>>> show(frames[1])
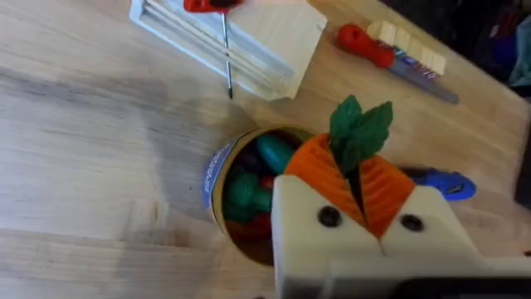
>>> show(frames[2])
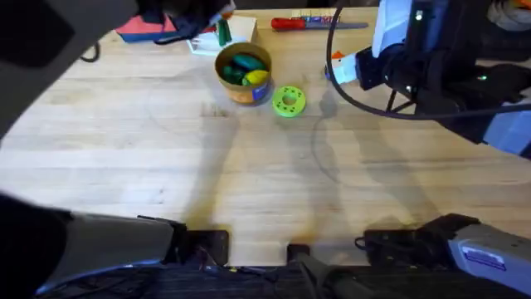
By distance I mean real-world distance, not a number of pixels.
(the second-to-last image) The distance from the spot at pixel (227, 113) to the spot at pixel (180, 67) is 2.9 inches.
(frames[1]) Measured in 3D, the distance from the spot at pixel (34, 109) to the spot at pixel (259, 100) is 9.2 inches.
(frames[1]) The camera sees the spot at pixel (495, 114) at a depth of 25.1 inches.
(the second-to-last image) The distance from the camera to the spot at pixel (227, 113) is 14.4 inches.
